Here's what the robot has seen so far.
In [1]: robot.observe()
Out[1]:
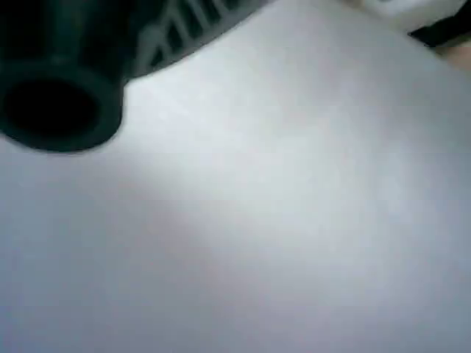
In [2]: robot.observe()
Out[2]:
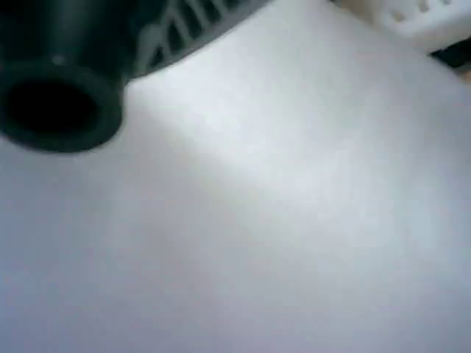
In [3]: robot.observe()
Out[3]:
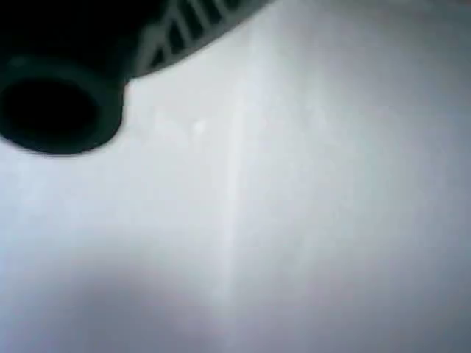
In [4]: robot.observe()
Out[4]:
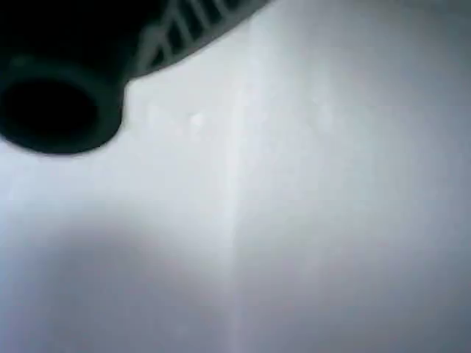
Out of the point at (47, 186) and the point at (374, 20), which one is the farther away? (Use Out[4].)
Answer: The point at (47, 186).
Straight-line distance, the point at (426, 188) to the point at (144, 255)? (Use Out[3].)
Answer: ~18.0 centimeters.
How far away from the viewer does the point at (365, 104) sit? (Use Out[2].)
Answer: ~12.6 centimeters.
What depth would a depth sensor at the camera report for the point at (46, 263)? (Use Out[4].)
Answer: ~20.8 centimeters.
